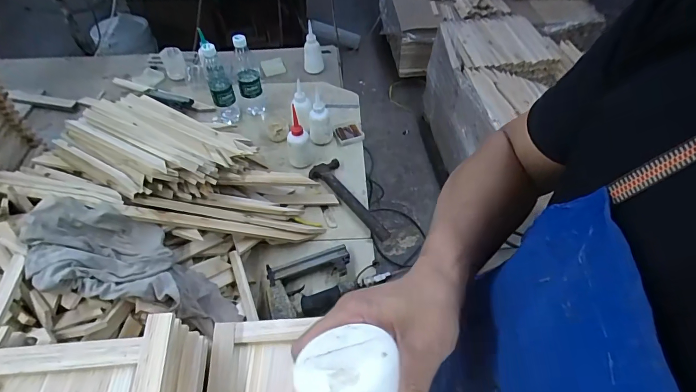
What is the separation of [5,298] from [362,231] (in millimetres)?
627

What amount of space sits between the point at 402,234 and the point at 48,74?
4.803 feet

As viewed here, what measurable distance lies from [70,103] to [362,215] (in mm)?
978

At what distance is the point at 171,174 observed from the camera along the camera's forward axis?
749 millimetres

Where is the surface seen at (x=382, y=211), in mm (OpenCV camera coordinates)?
(156, 71, 1687)

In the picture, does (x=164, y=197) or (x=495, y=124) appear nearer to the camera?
(x=164, y=197)

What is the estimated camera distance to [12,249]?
612mm

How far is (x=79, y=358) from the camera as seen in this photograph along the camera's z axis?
39.5cm

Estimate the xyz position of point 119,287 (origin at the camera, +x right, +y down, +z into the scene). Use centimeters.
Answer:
(-38.0, 15.3, 62.2)

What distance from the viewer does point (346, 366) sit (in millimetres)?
200

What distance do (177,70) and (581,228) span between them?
1.330 meters

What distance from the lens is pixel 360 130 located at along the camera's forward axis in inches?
41.24

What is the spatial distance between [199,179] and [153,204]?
0.099 meters

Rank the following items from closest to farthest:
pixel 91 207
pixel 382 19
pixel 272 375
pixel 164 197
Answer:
pixel 272 375
pixel 91 207
pixel 164 197
pixel 382 19

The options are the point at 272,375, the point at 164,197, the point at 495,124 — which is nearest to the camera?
the point at 272,375

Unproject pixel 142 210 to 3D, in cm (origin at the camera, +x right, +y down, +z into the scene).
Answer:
(-38.1, 2.7, 69.4)

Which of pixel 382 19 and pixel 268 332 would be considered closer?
pixel 268 332

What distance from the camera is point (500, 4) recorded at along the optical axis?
1960mm

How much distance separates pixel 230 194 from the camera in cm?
84.8

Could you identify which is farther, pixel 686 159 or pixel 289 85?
pixel 289 85

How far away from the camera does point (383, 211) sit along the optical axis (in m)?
1.692

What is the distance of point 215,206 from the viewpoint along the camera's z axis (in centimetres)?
79.5

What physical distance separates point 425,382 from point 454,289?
2.92 inches
